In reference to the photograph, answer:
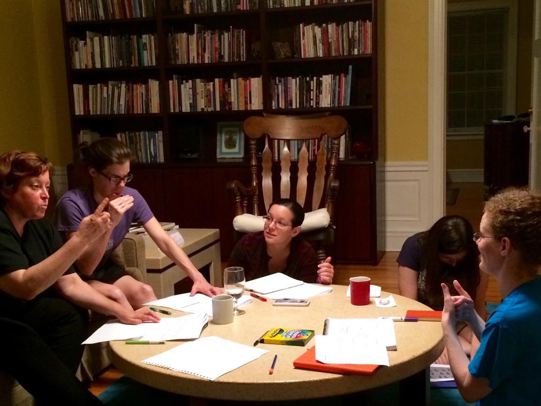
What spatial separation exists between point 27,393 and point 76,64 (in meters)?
3.15

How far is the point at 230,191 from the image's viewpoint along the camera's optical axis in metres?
3.69

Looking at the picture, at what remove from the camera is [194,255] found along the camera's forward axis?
2.97 meters

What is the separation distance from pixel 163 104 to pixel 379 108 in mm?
1583

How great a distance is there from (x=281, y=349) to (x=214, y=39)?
311 cm

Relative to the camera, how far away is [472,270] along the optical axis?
225 cm

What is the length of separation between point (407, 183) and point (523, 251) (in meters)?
3.09

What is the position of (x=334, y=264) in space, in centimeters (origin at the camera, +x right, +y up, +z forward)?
(45, -43, 418)

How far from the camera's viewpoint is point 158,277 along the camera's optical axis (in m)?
2.69

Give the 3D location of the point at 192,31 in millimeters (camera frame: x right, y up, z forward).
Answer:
(-592, 1296, 4456)

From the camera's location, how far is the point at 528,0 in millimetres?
7411

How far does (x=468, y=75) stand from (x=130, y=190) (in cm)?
636

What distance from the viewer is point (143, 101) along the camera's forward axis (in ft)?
14.5

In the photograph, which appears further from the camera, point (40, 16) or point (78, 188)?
point (40, 16)

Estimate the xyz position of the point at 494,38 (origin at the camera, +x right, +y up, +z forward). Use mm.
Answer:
(2888, 2129, 7673)

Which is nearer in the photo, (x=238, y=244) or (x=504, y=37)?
(x=238, y=244)

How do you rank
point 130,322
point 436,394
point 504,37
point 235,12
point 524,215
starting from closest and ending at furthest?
point 524,215, point 130,322, point 436,394, point 235,12, point 504,37

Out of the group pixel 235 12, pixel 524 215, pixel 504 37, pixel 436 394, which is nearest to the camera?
pixel 524 215

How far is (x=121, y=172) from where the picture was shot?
2354 mm

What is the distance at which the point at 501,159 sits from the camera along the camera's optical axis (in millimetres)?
6052

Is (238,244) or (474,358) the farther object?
(238,244)

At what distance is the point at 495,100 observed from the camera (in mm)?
7834

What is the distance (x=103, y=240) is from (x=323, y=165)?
6.15 feet
